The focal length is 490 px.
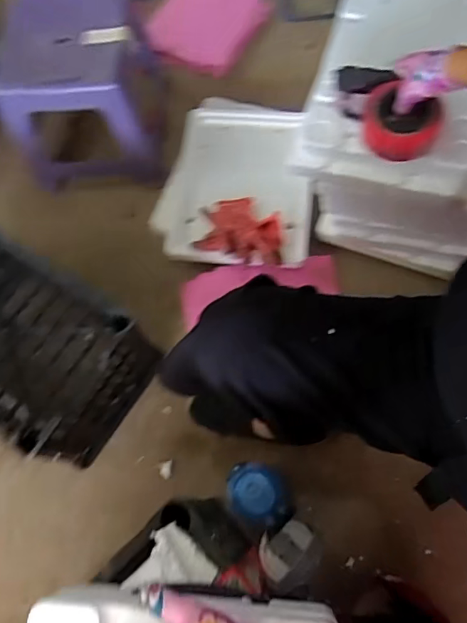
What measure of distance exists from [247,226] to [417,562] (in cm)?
63.2

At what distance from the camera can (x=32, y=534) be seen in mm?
843

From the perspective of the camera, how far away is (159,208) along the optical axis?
40.37 inches

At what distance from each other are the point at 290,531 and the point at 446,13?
2.775ft

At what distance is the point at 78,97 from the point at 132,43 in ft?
0.505

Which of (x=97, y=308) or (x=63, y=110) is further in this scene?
(x=63, y=110)

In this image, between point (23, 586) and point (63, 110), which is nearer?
point (23, 586)

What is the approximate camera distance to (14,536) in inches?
33.10

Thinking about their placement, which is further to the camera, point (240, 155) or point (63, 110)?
point (240, 155)

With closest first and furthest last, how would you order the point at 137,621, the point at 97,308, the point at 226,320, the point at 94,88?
1. the point at 137,621
2. the point at 226,320
3. the point at 97,308
4. the point at 94,88

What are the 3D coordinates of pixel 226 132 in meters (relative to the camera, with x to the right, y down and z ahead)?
(-0.014, -0.378, 1.049)

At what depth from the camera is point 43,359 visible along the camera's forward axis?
0.751 metres

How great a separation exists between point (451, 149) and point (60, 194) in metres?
0.794

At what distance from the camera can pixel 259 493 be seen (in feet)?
2.003

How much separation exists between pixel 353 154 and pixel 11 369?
59.8 cm

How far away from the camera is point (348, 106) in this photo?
2.437ft

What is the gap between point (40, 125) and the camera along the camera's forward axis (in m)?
0.923

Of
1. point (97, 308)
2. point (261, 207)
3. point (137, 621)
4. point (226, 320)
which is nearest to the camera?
point (137, 621)

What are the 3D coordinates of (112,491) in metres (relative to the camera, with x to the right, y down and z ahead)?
(-0.210, 0.313, 0.864)

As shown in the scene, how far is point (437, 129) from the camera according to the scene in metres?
0.672

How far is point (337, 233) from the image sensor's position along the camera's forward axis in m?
0.934

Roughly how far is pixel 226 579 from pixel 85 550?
1.346 ft

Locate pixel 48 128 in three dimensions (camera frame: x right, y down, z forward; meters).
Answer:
(-0.342, -0.340, 0.931)
